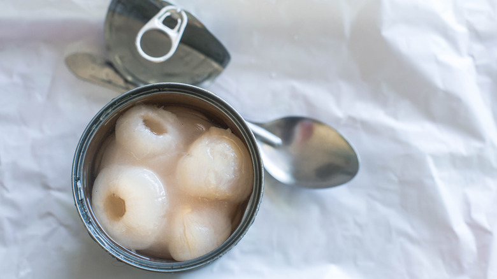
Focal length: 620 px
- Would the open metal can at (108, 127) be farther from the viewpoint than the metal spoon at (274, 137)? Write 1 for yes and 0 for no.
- 0
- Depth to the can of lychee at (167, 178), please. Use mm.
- 264 mm
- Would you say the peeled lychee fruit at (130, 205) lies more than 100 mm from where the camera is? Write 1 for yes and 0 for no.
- 1
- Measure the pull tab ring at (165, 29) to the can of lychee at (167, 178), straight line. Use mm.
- 82 mm
